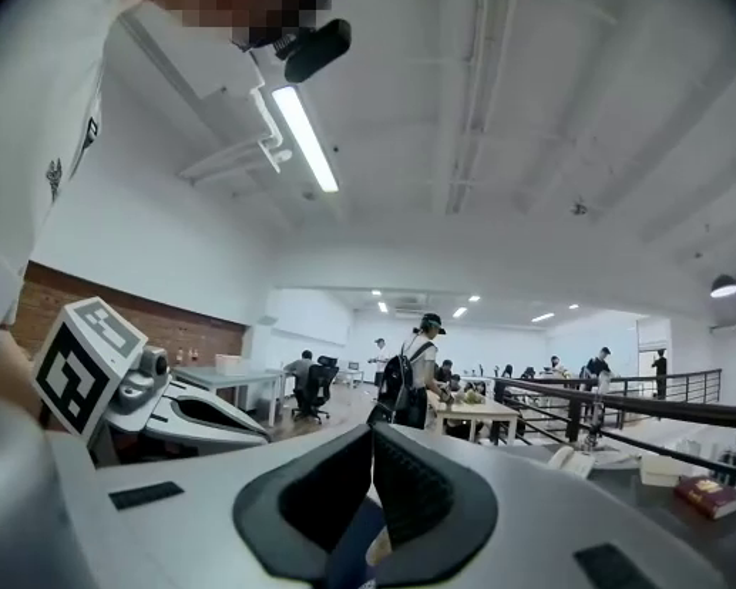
The depth of the point at 368,151 is 2.37 metres.
Of the point at 180,342 and the point at 406,325, nearest the camera position is the point at 180,342.
The direct distance between the point at 325,226 and the point at 406,325 works out to 2.93 metres.
Comparing the point at 227,346 and the point at 325,226, the smaller distance from the camera belongs to the point at 227,346.
